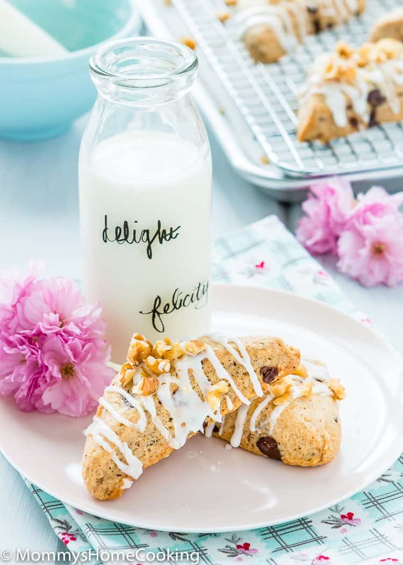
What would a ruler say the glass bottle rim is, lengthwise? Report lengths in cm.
4.8 centimeters

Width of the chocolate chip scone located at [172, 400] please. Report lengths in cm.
4.8 centimeters

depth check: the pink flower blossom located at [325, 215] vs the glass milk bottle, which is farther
the pink flower blossom

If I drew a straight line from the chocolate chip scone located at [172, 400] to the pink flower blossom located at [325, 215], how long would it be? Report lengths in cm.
23.5 centimeters

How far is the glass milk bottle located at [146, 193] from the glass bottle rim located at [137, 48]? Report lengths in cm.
6.7 centimeters

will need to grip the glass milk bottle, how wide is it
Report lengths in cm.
5.8 centimeters

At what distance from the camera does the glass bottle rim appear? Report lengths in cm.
58.6 centimeters

